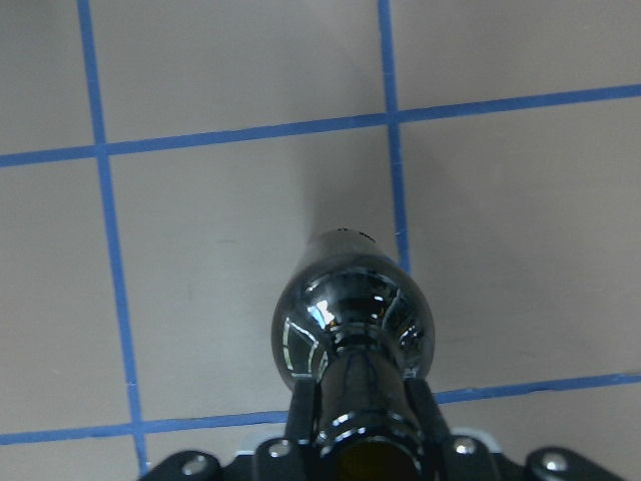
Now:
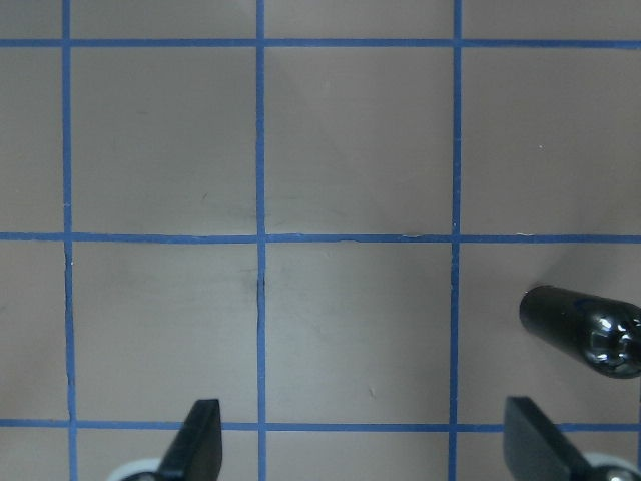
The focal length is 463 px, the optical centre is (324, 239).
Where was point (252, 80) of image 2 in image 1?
[386, 175]
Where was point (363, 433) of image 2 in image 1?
out of view
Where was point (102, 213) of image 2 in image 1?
[184, 391]
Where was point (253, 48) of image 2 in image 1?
[383, 128]
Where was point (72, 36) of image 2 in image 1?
[109, 139]
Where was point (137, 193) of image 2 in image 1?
[232, 357]
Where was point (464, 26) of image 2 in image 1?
out of view
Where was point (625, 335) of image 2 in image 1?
out of view
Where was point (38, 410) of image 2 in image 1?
out of view
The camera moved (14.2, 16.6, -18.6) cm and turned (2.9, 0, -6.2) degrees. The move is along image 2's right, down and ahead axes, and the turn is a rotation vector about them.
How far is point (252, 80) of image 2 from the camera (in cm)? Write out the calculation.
Match in image 1: (386, 175)
Lens distortion: small
With the camera's turn undone = (386, 175) rotated by (-2.9, 0, 6.2) degrees = (391, 206)
Shift in x = 391 − 252 = 139 px
Pixels from centre = 391 − 324 = 67 px
Depth = (focal length × move right − pixels from centre × move ahead) / shift = (463 × 14.2 − 67 × (-18.6)) / 139 = (6574.6 − (-1246.2)) / 139 = 7820.8 / 139 = 56.3 cm
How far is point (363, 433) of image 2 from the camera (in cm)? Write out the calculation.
Match in image 1: out of view, so can't triangulate
Estimated depth ≈ 58.1 cm
